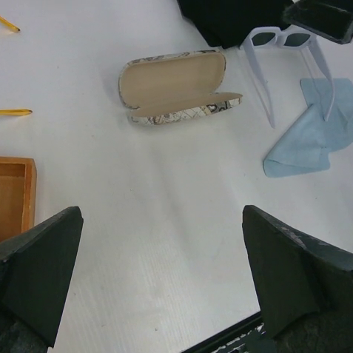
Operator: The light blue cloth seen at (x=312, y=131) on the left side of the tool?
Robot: No
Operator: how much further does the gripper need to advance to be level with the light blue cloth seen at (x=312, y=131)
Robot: Approximately 27.7 centimetres
